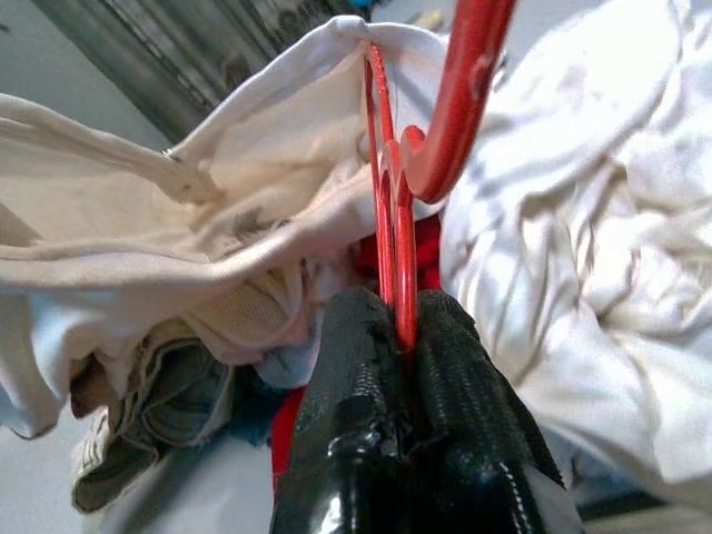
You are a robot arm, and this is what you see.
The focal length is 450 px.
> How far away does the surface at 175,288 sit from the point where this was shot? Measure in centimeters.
~21.2 centimeters
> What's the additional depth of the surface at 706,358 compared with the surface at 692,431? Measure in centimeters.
~2.8 centimeters
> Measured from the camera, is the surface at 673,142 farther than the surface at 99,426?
no
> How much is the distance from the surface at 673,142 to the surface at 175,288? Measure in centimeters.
~25.9 centimeters
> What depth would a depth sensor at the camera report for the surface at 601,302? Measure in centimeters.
~21.2 centimeters
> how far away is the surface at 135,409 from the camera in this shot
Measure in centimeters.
~35.4 centimeters
